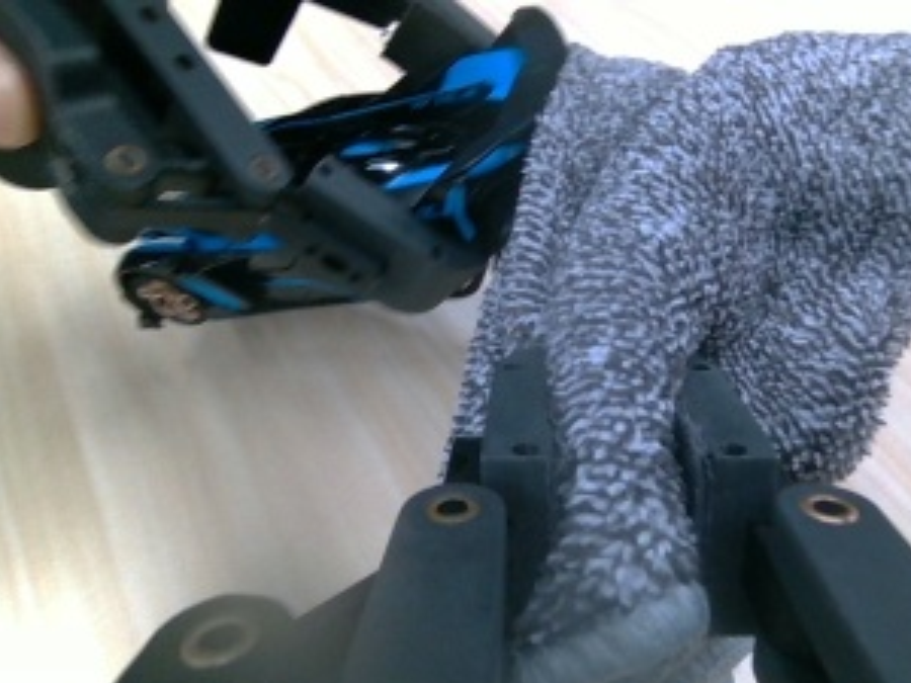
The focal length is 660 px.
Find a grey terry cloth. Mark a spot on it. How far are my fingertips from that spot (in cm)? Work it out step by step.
Where the fingertips would meet: pixel (594, 401), depth ≈ 11.2 cm
Grey terry cloth: pixel (754, 189), depth ≈ 10.6 cm
Forward = object depth - fingertip depth = 10.6 - 11.2 = -0.6 cm
Right of the fingertips ≈ 2.5 cm
Down from the fingertips ≈ -3.4 cm
Straight-line distance = √(forward² + right² + down²) = √((-0.6)² + 2.5² + (-3.4)²) = 4.3 cm
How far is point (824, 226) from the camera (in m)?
0.11
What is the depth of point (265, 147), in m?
0.12
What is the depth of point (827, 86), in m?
0.11
